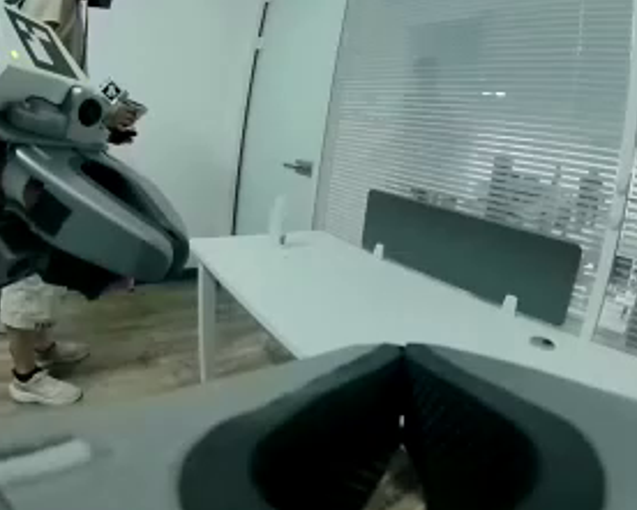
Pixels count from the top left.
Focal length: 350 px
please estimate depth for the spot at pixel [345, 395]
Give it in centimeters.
Roughly 9.5 cm

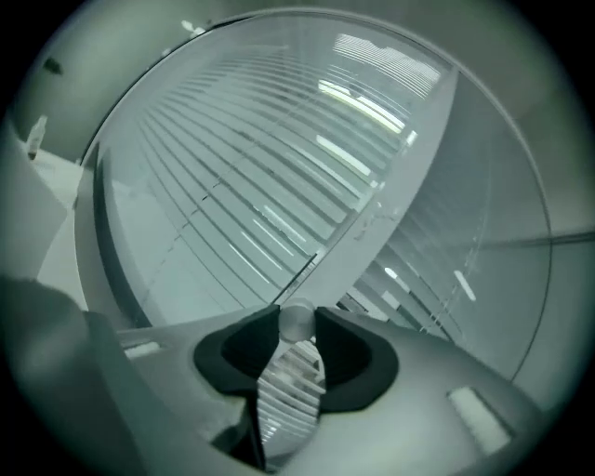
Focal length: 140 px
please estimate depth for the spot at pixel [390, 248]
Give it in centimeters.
Roughly 12.9 cm

